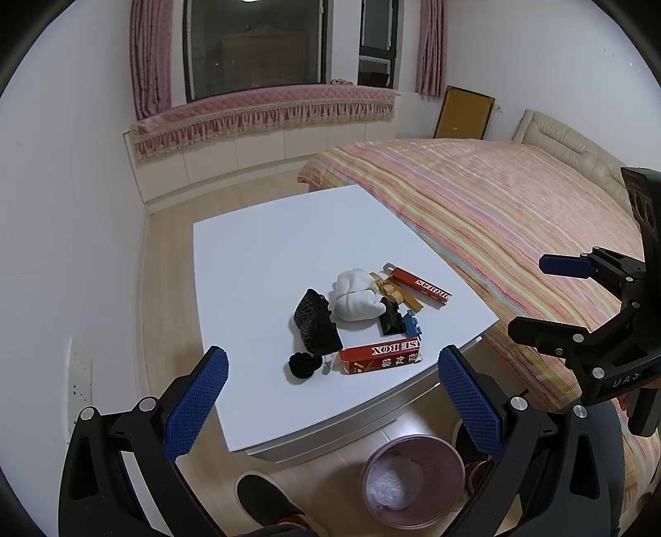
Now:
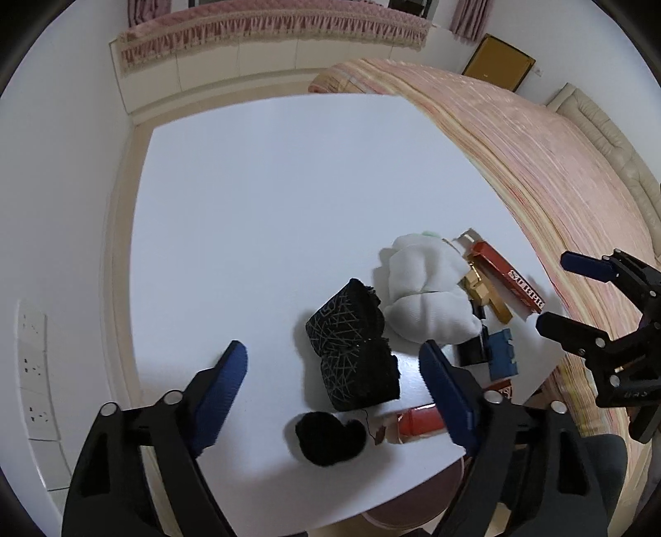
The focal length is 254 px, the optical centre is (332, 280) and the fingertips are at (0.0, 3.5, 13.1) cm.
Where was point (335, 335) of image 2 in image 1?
[303, 318]
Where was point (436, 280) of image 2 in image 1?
[353, 287]
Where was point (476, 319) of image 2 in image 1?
[378, 302]
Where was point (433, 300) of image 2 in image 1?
[351, 295]
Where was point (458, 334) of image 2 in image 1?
[367, 310]
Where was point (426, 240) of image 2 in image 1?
[350, 271]
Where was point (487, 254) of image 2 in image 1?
[398, 274]
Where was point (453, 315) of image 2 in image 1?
[361, 300]
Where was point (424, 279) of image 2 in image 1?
[348, 288]
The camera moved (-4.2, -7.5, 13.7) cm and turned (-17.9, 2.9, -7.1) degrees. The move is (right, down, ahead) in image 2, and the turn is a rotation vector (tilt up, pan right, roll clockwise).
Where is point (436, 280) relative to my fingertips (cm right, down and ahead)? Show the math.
Match in image 1: (353, 287)
Lens distortion: too large to triangulate
Depth by eye ~ 12.5 cm
Right of the camera ~ 5.4 cm
Down from the camera ~ 0.0 cm
From the fingertips = (right, down, depth) - fingertips = (5.4, 0.0, 12.5) - (0.0, 3.5, 13.1) = (5.4, -3.5, -0.6) cm
Between the fingers? no
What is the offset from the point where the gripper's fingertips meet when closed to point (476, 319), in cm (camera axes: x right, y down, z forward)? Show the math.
Match in image 1: (378, 302)
Lens distortion: too large to triangulate
Depth by eye ~ 12.4 cm
Right of the camera ~ 8.0 cm
Down from the camera ~ 2.2 cm
From the fingertips = (right, down, depth) - fingertips = (8.0, 2.2, 12.4) - (0.0, 3.5, 13.1) = (8.0, -1.3, -0.7) cm
Between the fingers? no
